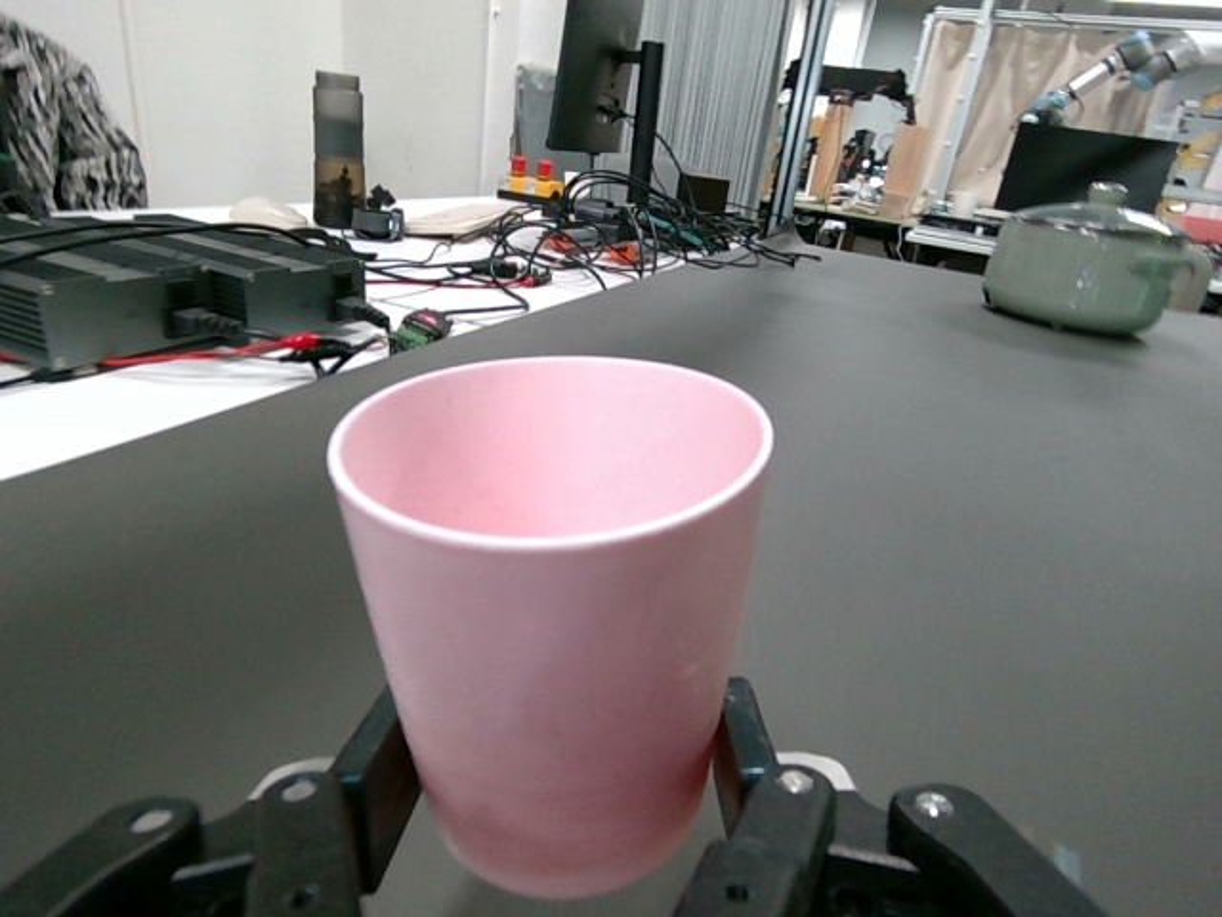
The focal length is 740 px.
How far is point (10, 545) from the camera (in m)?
0.286
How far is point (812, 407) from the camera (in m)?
0.567
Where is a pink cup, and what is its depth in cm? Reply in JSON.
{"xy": [554, 511], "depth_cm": 15.2}
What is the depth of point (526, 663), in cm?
9.5
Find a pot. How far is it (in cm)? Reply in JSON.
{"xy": [1096, 266], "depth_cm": 98.9}
